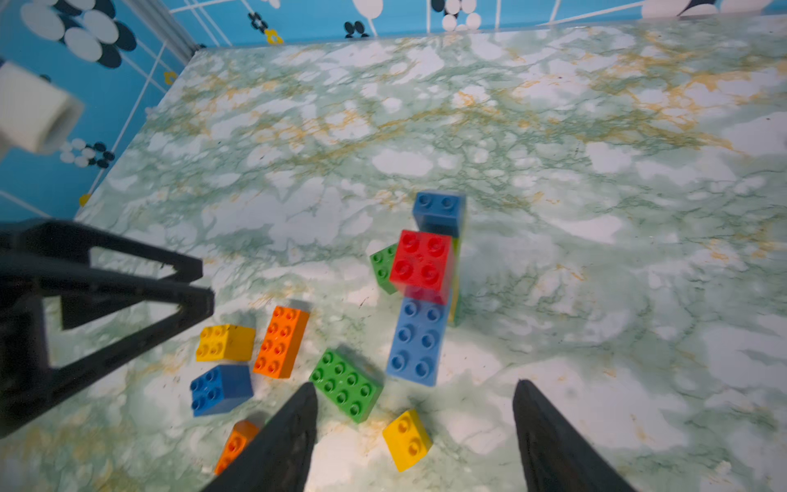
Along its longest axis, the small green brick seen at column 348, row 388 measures 2.5in.
